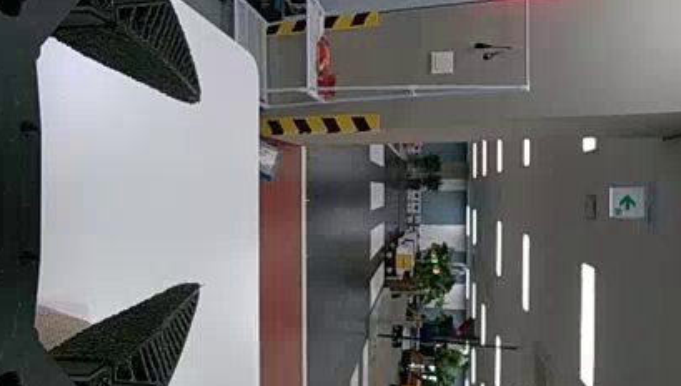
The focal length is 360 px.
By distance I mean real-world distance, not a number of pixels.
The straight-line distance between the spot at pixel column 580, row 162 and the spot at pixel column 570, row 273 is 1.32 m.
The straight-line distance between the spot at pixel column 298, row 213 and the spot at pixel column 545, row 300 is 4.07 m.
The straight-line distance between the spot at pixel column 665, row 35 and the spot at pixel column 367, row 283 is 5.46 m.
The range from the camera to the spot at pixel column 298, row 213 is 3.13 m.
The spot at pixel column 665, row 35 has a depth from the camera of 1.79 m.
The camera depth at the spot at pixel column 580, row 162 is 3.90 m.
Comparing the spot at pixel column 570, row 273 with the spot at pixel column 367, row 283, the nearer to the camera is the spot at pixel column 570, row 273.
The spot at pixel column 315, row 335 sits 3.61 m from the camera.
